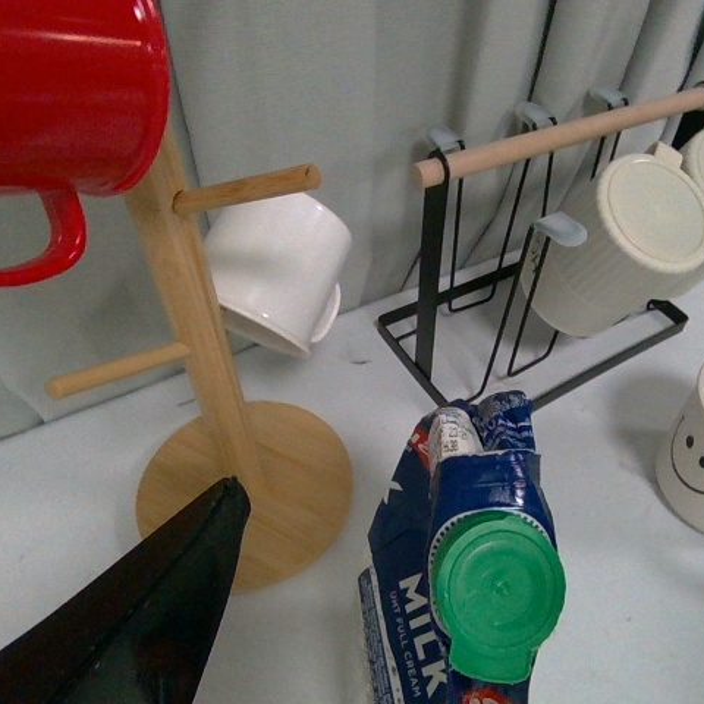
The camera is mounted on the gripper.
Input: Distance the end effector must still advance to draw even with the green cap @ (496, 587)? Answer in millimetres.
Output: The green cap @ (496, 587): 9 millimetres.
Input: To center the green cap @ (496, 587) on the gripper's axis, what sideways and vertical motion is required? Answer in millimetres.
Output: Go 8 millimetres to the right and 39 millimetres down.
